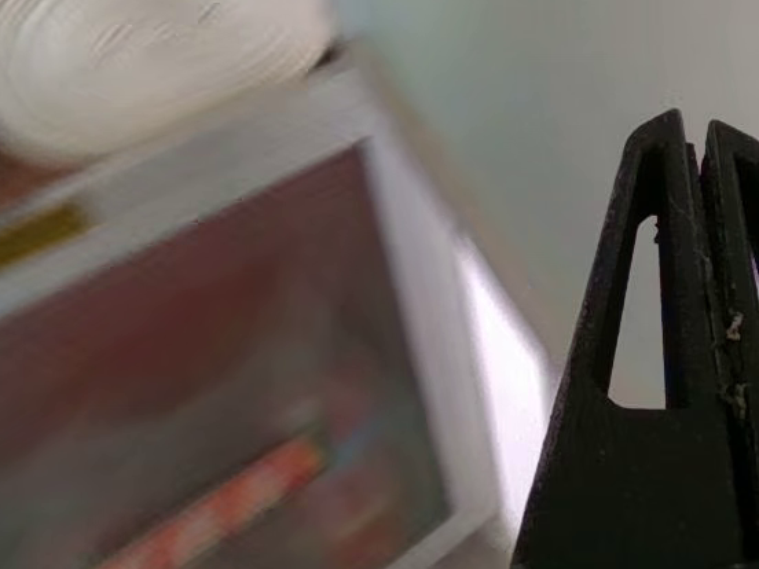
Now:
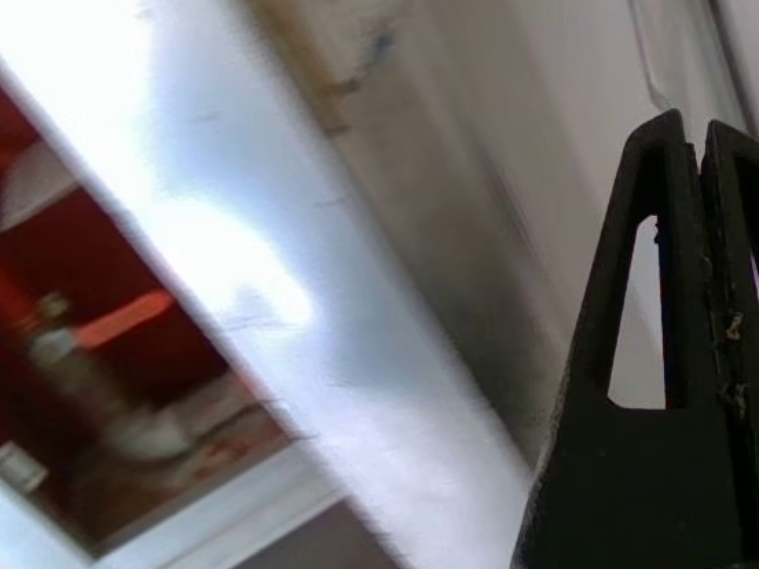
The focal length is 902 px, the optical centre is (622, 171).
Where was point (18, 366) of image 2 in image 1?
out of view
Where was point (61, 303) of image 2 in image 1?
out of view
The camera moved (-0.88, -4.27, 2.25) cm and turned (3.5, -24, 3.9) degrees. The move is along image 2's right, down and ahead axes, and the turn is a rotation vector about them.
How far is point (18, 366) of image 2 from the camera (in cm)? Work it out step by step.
Same point in image 1: out of view, so can't triangulate
Estimated depth ≈ 66.3 cm
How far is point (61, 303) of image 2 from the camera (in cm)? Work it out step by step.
Same point in image 1: out of view, so can't triangulate
Estimated depth ≈ 67.5 cm
